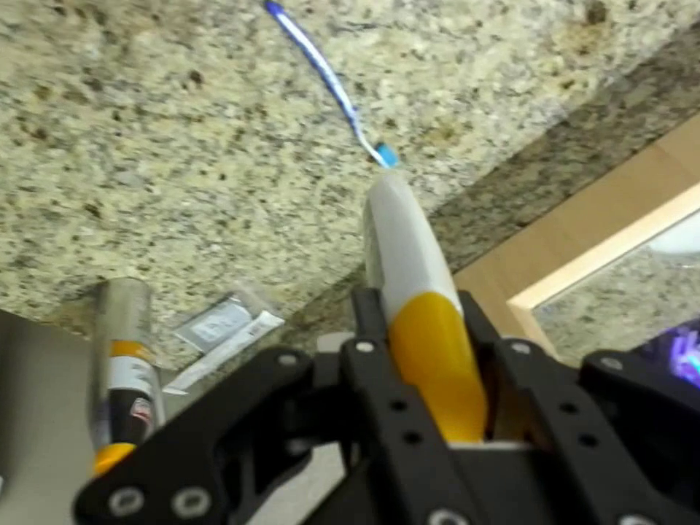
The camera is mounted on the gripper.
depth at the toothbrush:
414 millimeters
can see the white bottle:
yes
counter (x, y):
(71,168)
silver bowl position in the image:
silver bowl not visible
